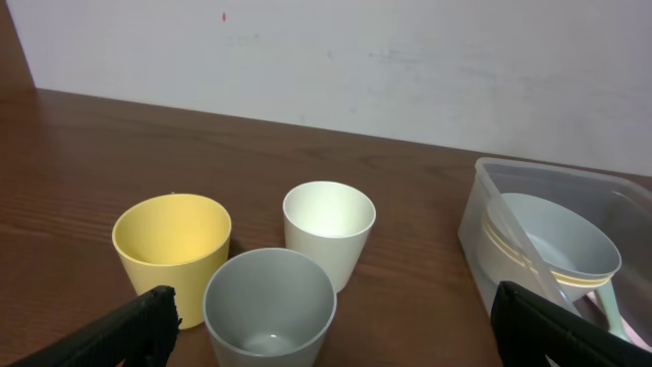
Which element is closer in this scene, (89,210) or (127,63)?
(89,210)

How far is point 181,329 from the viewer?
0.254 m

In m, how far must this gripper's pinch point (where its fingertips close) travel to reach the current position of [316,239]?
0.150

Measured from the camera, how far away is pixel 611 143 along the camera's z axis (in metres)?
0.597

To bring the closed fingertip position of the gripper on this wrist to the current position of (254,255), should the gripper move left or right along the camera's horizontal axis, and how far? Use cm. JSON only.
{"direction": "left", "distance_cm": 4.9}

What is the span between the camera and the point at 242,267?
0.719 ft

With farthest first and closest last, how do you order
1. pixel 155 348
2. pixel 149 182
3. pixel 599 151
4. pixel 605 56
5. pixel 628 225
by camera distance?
pixel 599 151 > pixel 605 56 > pixel 149 182 > pixel 628 225 > pixel 155 348

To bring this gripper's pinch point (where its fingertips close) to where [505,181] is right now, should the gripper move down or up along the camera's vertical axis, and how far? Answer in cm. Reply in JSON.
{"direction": "up", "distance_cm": 3.6}

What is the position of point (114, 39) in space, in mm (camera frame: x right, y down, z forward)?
(-362, -245, 552)

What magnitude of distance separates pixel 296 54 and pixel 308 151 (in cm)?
16.4

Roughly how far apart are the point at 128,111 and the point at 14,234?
317mm

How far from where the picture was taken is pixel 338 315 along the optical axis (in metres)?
0.285

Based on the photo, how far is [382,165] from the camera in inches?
20.59

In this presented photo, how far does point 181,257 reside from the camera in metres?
0.283

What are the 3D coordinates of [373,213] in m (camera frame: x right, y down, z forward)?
(0.036, 0.024, 0.270)

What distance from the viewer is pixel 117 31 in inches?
21.45

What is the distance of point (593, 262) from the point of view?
12.54 inches

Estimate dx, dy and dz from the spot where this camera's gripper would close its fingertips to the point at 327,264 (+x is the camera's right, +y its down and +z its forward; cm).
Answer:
(0.0, 3.0, 16.9)

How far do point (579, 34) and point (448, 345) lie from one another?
0.520 metres

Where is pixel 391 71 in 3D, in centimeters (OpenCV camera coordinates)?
(10.4, -18.8, 55.2)

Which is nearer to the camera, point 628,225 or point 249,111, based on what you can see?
point 628,225

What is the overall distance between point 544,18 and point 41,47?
32.59 inches

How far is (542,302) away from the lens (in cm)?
7.4

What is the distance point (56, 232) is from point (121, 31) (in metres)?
0.385

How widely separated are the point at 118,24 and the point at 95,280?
0.457m

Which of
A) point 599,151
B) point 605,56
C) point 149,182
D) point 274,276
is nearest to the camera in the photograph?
point 274,276

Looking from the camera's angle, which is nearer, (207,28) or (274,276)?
(274,276)
